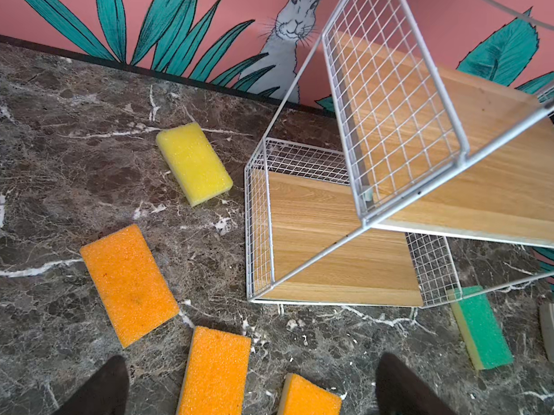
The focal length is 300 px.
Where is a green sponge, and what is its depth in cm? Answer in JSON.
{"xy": [489, 351], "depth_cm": 48.3}
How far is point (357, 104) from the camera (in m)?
0.247
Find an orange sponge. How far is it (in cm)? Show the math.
Pixel: (140, 304)
Endpoints: (105, 237), (152, 329)
Span in pixels = √((152 - 105)² + (329 - 237)²) = 103 px
Actual span ≈ 11.4 cm
Depth = focal length · actual span / span in pixels = 300 · 11.4 / 103 = 33.2 cm
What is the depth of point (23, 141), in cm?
39.3
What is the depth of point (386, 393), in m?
0.088
